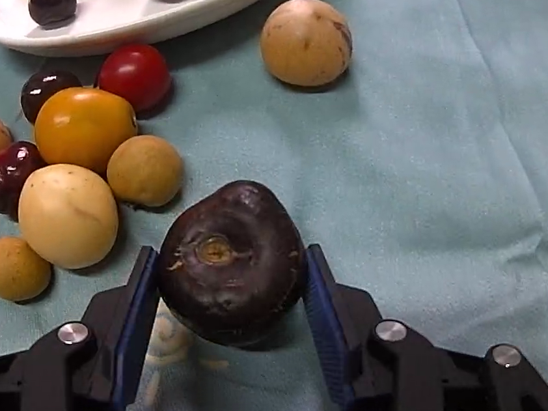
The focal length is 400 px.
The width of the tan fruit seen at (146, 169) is 2.8 cm.
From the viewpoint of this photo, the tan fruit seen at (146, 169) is 14.0 cm away.
